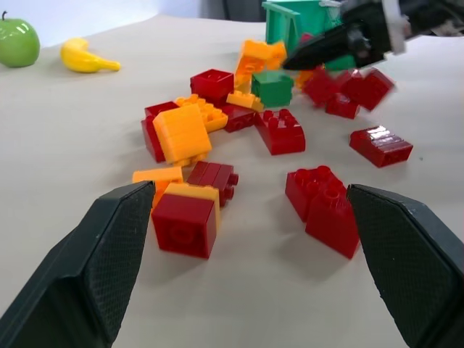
Please work out how wide the green block seen at (x=271, y=85) is. (Unit: meters) 0.044 m
